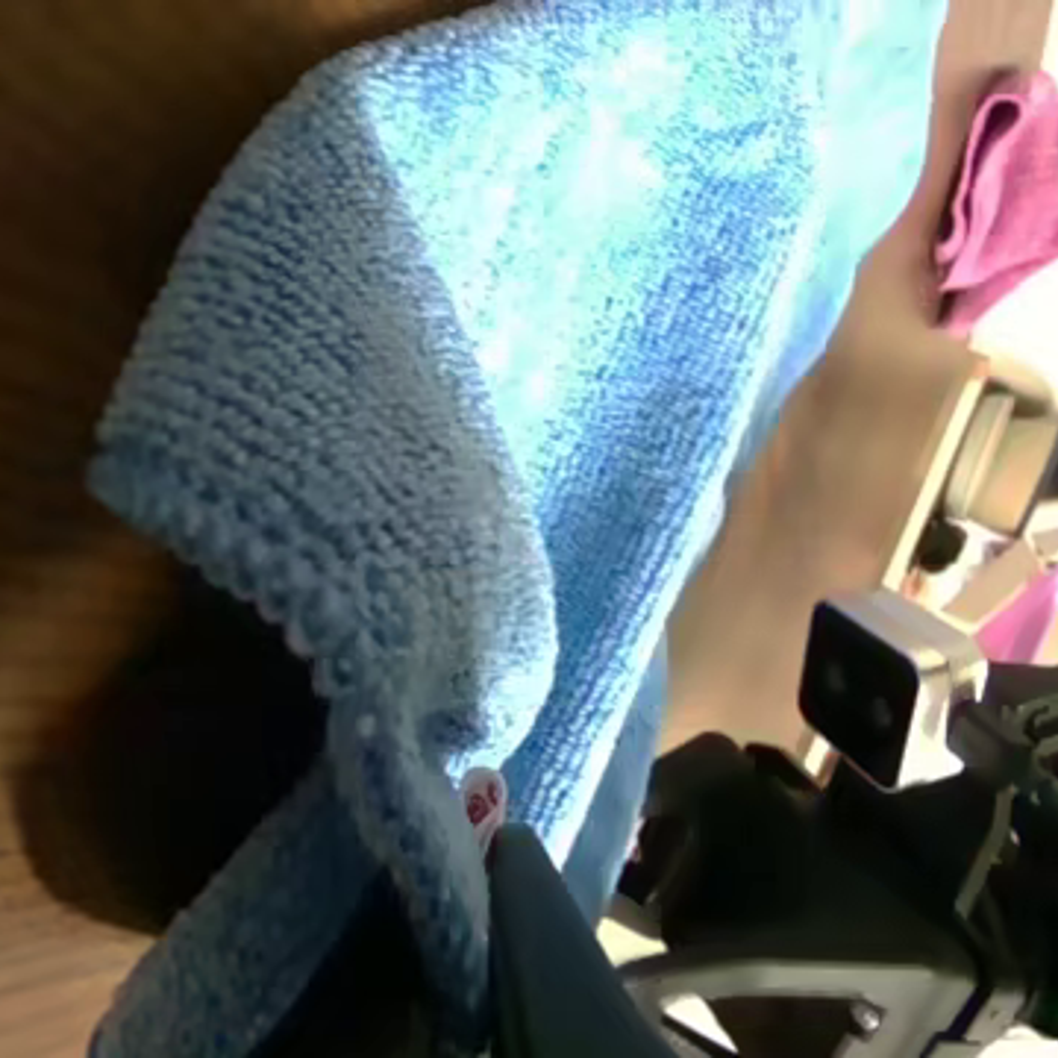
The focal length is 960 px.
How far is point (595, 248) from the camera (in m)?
0.14
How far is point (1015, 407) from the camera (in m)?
1.27
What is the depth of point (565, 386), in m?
0.15
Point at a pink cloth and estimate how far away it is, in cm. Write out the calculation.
Position in the image: (1015, 221)
Edges: (989, 307), (1054, 90)
Apparent size = √((1054 − 989)² + (307 − 90)²) = 227 px
Physical size ≈ 12.5 cm
Depth = focal length × physical size ÷ apparent size = 960 × 12.5 ÷ 227 = 52.9 cm
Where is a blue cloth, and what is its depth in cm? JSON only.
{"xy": [539, 224], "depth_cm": 13.0}
